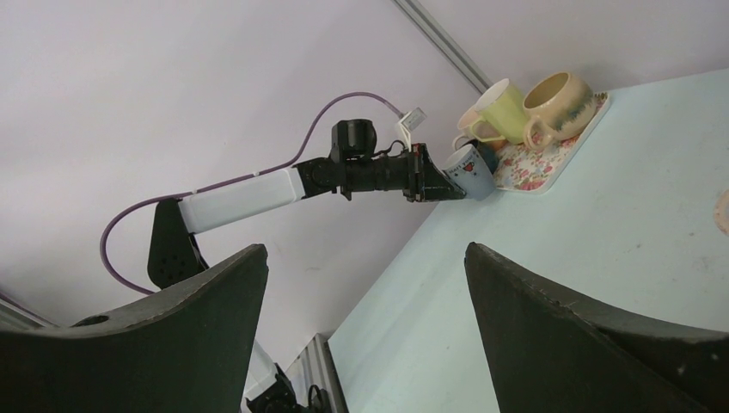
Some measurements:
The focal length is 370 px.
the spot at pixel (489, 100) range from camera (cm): 70.0
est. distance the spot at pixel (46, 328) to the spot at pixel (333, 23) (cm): 87.8
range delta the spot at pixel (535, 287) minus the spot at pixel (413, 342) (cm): -50.5
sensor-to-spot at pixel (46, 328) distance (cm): 75.2
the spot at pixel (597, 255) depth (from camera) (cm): 43.6
